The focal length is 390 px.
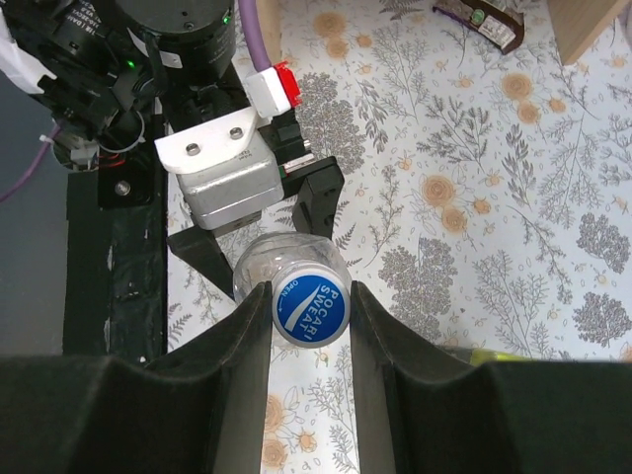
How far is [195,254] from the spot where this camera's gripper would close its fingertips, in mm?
104

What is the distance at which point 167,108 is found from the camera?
246 mm

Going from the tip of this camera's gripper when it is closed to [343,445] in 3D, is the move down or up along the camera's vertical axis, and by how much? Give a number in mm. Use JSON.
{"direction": "down", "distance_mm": 200}

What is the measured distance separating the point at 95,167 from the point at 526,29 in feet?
1.994

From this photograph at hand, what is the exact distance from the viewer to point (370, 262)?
0.458 meters

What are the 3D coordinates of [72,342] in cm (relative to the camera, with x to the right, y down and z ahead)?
(-28.7, 11.9, 45.2)

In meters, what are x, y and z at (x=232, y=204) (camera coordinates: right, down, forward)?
(-0.036, -0.016, 0.169)

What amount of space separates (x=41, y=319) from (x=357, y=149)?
0.438m

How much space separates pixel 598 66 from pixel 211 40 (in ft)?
1.775

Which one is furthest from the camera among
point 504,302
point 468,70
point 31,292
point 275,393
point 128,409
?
point 468,70

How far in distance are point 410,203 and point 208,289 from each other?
263 millimetres

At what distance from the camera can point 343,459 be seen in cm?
41.0

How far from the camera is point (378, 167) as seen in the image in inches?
19.09

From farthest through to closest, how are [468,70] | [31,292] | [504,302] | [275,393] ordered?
[468,70], [31,292], [504,302], [275,393]

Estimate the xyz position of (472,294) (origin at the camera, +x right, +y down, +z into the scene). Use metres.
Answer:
(0.179, 0.061, 0.444)

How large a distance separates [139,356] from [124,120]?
0.280 metres

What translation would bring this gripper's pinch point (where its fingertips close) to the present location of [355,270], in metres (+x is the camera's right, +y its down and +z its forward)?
(0.048, 0.015, 0.307)

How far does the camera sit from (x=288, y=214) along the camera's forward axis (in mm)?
476

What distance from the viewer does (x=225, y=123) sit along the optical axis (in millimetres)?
175

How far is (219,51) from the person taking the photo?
20.2 cm

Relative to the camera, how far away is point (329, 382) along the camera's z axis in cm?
42.9

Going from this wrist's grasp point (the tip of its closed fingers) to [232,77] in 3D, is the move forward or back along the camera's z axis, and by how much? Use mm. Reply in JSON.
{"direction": "forward", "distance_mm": 85}

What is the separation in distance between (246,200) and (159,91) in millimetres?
117

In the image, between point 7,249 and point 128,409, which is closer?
point 128,409

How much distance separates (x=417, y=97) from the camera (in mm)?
505

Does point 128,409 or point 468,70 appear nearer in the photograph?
point 128,409

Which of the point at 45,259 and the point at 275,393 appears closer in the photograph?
the point at 275,393
